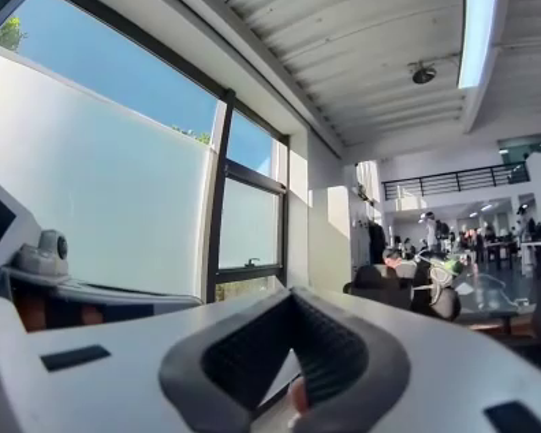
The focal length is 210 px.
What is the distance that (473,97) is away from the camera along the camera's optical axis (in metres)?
1.275

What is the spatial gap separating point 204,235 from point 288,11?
5.491 ft

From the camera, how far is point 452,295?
4.275 feet

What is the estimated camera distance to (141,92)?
1.057m

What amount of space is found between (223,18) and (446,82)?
212.6cm

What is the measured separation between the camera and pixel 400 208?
15.369ft

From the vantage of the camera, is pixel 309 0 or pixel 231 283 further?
pixel 231 283

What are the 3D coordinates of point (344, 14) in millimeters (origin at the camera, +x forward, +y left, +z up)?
(964, -489, 1394)

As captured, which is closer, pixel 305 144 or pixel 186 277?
pixel 186 277

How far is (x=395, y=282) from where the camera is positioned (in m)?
1.285

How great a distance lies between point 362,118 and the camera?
7.178ft

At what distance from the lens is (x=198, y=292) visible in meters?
1.364

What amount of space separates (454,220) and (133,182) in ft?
19.891

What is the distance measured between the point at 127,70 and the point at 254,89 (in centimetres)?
95.8

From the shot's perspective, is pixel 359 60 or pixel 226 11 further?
pixel 359 60

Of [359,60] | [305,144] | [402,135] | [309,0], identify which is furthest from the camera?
[402,135]

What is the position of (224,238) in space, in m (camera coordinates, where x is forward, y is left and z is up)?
(1.575, 0.346, -0.168)

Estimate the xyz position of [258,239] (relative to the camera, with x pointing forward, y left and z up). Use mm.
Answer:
(1874, 105, -210)

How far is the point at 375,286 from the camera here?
1366 millimetres

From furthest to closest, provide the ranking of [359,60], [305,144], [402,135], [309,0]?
[402,135] → [305,144] → [359,60] → [309,0]

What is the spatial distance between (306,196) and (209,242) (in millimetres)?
1059

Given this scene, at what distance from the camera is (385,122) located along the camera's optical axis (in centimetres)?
219.3

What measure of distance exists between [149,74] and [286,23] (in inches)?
40.56
